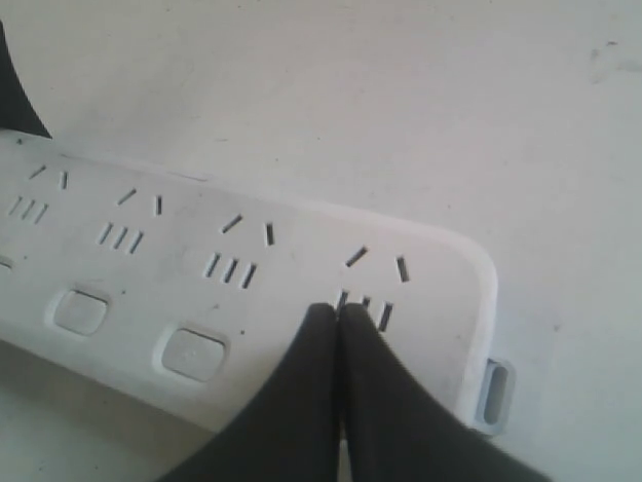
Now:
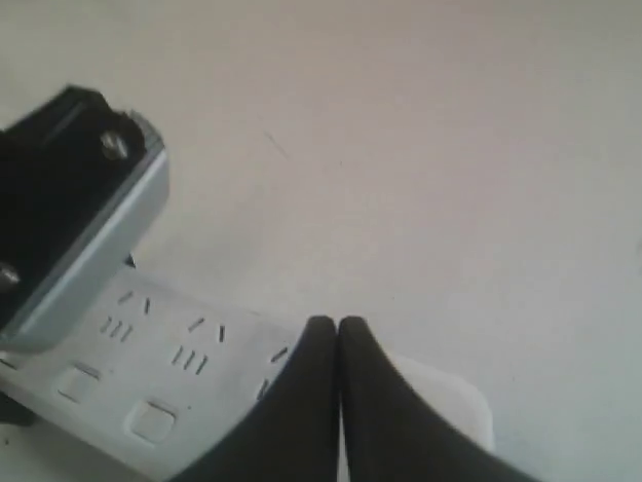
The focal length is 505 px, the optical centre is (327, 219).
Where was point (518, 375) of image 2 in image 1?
[462, 194]
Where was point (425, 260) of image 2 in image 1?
[360, 83]
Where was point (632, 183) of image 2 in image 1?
out of view
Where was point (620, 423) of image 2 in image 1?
[573, 232]
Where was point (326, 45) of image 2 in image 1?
out of view
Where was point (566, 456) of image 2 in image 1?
[512, 271]
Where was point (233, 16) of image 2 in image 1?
out of view
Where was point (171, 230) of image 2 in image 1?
[59, 74]
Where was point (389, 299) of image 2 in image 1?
[319, 129]
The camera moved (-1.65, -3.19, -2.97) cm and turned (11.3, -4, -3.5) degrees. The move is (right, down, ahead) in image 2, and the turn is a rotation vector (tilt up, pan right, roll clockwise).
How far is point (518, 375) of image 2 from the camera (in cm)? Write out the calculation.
Same point in image 1: (462, 194)
Lens distortion: small
Without the rotation = (462, 194) rotated by (-11.3, 4, 3.5) degrees = (501, 304)
Disparity in y = 304 - 375 = -71 px
Pixels from centre = 304 - 219 = 85 px
Depth = (focal length × move down - pixels from centre × move ahead) / disparity = (505 × (-3.19) - 85 × (-2.97)) / (-71) = (-1610.95 - (-252.45)) / (-71) = -1358.5 / (-71) = 19.1 cm
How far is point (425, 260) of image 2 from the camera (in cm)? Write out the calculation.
Same point in image 1: (360, 83)
Lens distortion: small
Without the rotation = (360, 83) rotated by (-11.3, 4, 3.5) degrees = (399, 188)
Disparity in y = 188 - 260 = -72 px
Pixels from centre = 188 - 219 = -31 px
Depth = (focal length × move down - pixels from centre × move ahead) / disparity = (505 × (-3.19) - (-31) × (-2.97)) / (-72) = (-1610.95 - 92.07) / (-72) = -1703.02 / (-72) = 23.7 cm
